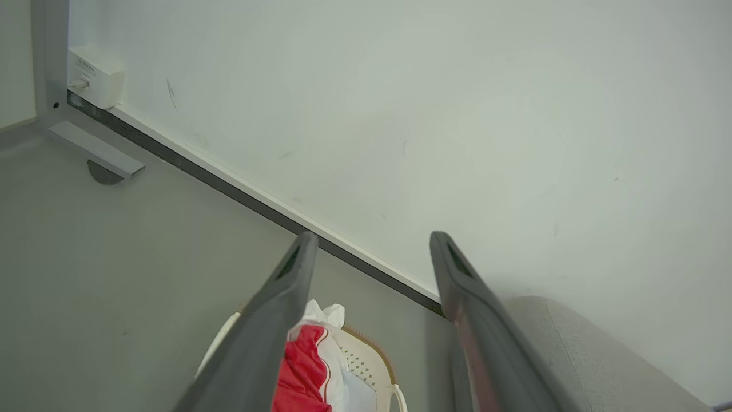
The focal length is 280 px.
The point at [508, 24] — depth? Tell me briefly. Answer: 456 mm.
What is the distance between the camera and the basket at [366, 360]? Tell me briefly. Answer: It's roughly 507 mm from the lens.
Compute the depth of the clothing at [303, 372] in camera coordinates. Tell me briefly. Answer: Depth: 425 mm.
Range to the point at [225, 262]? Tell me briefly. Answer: Depth: 597 mm.
